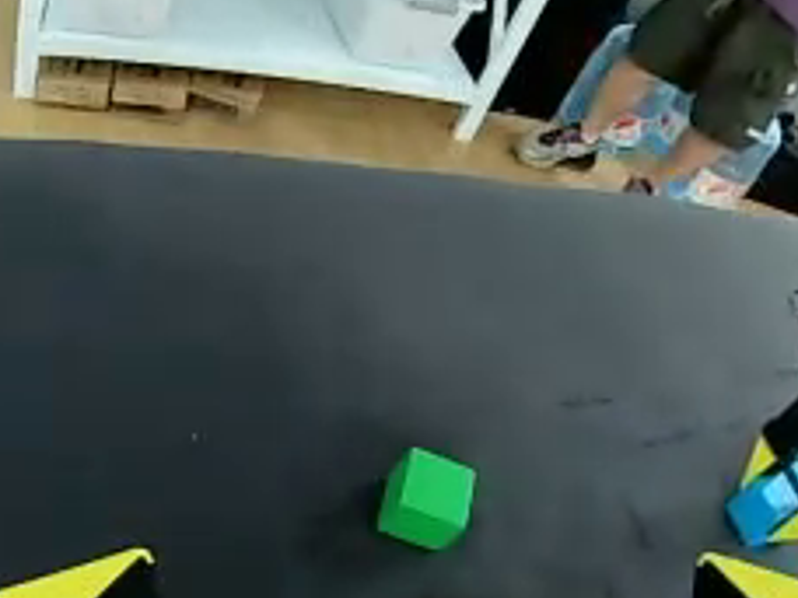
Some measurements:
estimated width of the green cube at (x=428, y=494): 3.9 cm.
